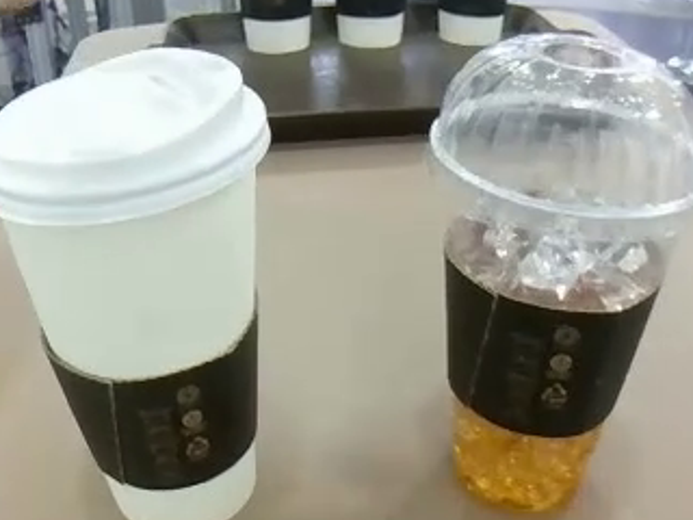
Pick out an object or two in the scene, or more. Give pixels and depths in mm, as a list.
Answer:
- white cup (137,310): 220 mm
- iced coffee (551,289): 231 mm

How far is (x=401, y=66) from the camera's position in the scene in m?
0.719

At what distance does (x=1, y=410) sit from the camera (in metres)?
0.349

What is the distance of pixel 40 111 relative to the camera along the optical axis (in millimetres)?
223

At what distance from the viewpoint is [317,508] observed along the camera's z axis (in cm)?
30.4

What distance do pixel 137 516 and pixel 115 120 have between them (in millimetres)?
159

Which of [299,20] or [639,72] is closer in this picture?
[639,72]

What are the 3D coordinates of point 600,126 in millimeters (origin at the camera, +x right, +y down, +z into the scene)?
(70, -38, 208)

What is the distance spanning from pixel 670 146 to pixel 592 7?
452.4 centimetres

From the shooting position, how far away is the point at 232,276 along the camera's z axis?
0.775ft

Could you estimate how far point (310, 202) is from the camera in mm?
511

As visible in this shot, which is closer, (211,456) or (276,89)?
(211,456)

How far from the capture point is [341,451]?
12.99 inches

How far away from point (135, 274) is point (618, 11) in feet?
15.098

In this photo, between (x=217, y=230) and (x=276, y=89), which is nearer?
(x=217, y=230)

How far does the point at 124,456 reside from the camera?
259 millimetres

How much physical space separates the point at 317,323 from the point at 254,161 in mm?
198

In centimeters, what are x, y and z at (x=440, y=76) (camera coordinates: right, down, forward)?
(8.5, -16.6, 69.5)
